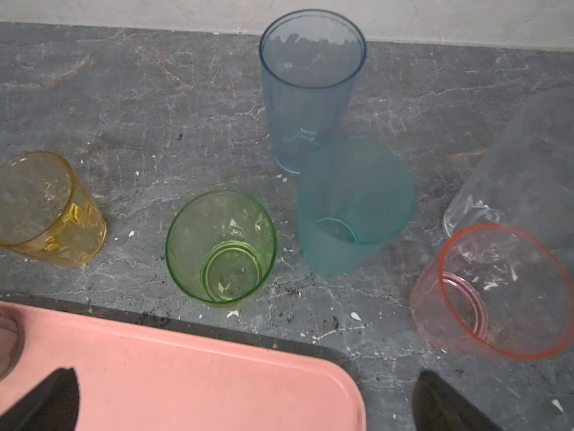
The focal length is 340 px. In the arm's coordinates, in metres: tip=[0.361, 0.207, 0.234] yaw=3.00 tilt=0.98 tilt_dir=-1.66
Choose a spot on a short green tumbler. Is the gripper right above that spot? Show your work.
Short green tumbler: at (220, 247)
Spot straight below the gripper: (260, 392)
Offset right in the image: about -0.037 m
Offset up in the image: about 0.118 m
Image right, in the arm's axes = (cos(yaw), sin(yaw)) = (cos(3.00), sin(3.00)) = (-0.990, 0.141)
Image up, in the arm's axes = (-sin(yaw), cos(yaw)) = (-0.141, -0.990)
Move = offset right * image right + offset up * image up = -0.037 * (-0.990, 0.141) + 0.118 * (-0.141, -0.990) = (0.020, -0.122) m
Target = tip + move = (0.361, 0.207) + (0.020, -0.122) = (0.381, 0.085) m
Length of the move = sqrt(0.020^2 + (-0.122)^2) = 0.124 m
Lined up (within 0.02 m)? 0.124 >= 0.02, so no
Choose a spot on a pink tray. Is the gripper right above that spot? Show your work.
Pink tray: at (203, 414)
Spot straight below the gripper: (260, 392)
Offset right in the image: about -0.047 m
Offset up in the image: about -0.016 m
Image right, in the arm's axes = (cos(yaw), sin(yaw)) = (cos(3.00), sin(3.00)) = (-0.990, 0.141)
Image up, in the arm's axes = (-sin(yaw), cos(yaw)) = (-0.141, -0.990)
Move = offset right * image right + offset up * image up = -0.047 * (-0.990, 0.141) + (-0.016) * (-0.141, -0.990) = (0.049, 0.009) m
Target = tip + move = (0.361, 0.207) + (0.049, 0.009) = (0.410, 0.216) m
Length of the move = sqrt(0.049^2 + 0.009^2) = 0.050 m
Lined up (within 0.02 m)? 0.050 >= 0.02, so no
